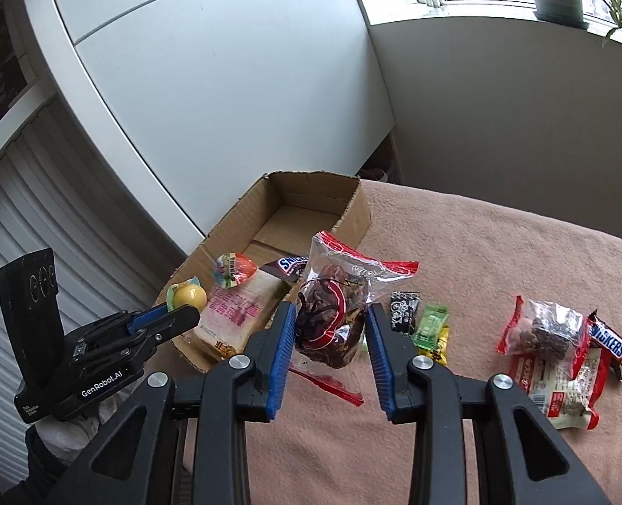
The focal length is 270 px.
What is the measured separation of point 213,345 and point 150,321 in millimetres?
78

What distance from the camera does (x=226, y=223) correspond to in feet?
1.18

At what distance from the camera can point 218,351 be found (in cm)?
24.0

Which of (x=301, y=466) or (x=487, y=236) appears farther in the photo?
(x=487, y=236)

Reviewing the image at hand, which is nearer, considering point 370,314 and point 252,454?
point 370,314

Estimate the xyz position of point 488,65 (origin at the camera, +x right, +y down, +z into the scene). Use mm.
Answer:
(402, -426, 415)

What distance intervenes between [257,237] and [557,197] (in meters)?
0.79

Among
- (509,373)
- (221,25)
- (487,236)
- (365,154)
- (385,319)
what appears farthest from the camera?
(365,154)

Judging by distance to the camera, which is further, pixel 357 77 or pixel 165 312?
pixel 357 77

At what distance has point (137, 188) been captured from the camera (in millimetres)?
286

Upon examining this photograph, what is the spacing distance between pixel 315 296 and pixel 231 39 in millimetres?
411

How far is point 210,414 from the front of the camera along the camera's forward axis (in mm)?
57

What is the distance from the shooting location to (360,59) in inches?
21.20

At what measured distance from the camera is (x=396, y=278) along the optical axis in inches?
4.90

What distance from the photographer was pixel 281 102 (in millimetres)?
424

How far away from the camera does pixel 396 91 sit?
63.5cm

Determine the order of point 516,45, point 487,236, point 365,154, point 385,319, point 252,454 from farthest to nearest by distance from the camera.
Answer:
point 365,154, point 516,45, point 487,236, point 252,454, point 385,319

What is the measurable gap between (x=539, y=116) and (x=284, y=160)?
23.97 inches

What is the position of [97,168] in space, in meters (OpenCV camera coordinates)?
(-0.346, -0.129, 0.325)

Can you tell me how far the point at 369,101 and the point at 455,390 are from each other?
70.2 centimetres

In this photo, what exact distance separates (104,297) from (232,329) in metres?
0.33

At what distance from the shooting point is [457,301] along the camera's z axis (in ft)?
0.75

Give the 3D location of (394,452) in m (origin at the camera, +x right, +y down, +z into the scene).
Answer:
(0.062, 0.159, 0.166)
